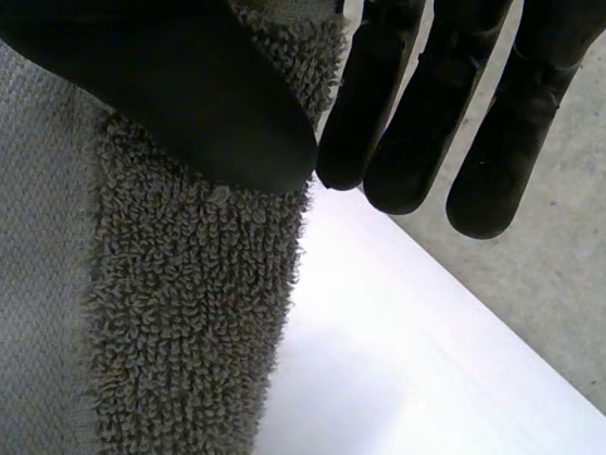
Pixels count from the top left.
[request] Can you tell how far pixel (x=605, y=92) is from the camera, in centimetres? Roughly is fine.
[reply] 50 cm.
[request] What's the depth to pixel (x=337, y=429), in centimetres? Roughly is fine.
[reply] 32 cm.
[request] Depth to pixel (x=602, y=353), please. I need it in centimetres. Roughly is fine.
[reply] 52 cm.
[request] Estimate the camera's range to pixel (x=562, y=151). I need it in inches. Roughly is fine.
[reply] 21 in.
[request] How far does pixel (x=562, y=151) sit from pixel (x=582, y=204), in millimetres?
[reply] 61 mm.
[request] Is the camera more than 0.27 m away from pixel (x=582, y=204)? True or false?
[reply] True.
